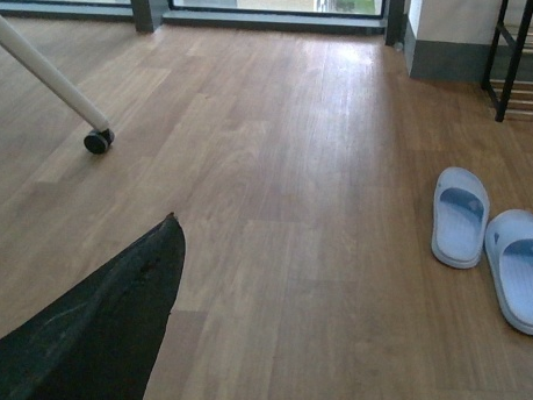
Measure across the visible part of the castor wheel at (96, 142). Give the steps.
Actual size ≈ 5.6 cm
Opposite edges: (84, 143), (111, 141)
Size in the image = sqrt((111 - 84)^2 + (143 - 141)^2) = 27 px
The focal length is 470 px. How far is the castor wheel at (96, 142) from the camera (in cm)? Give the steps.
Distance = focal length * actual size / size in the image = 470 * 5.6 / 27 = 97.5 cm
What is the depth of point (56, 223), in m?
0.816
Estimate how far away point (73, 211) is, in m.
0.844
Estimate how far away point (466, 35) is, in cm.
129.8
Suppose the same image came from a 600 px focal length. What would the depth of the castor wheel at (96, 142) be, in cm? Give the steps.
Distance = focal length * actual size / size in the image = 600 * 5.6 / 27 = 124.4 cm
